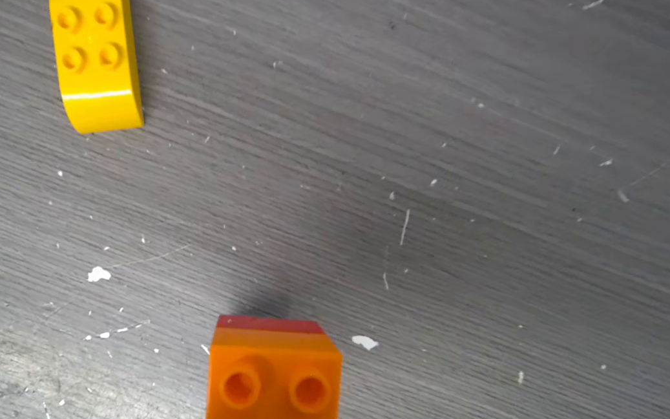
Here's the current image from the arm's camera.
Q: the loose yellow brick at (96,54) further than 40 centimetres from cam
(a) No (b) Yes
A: (a)
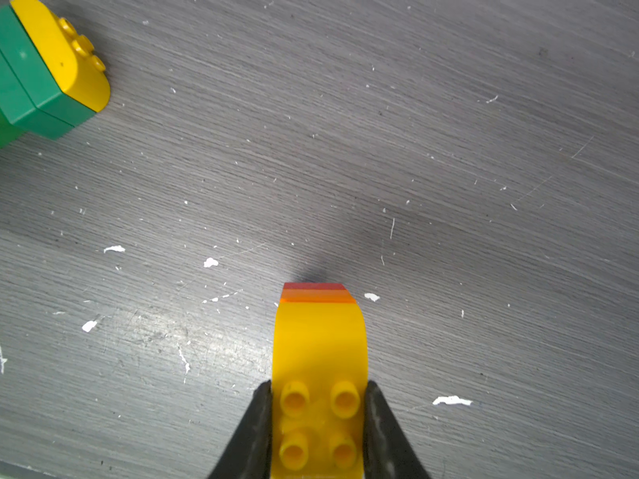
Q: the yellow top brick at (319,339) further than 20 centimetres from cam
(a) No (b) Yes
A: (a)
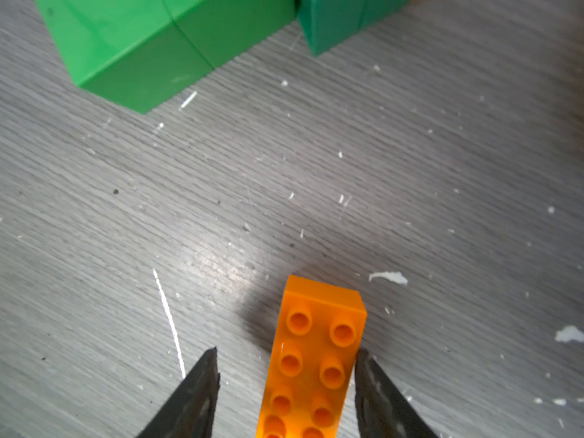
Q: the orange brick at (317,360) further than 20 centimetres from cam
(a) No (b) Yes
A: (a)
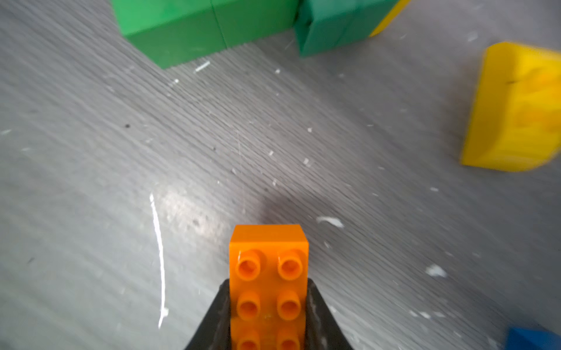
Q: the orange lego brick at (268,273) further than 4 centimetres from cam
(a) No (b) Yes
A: (b)
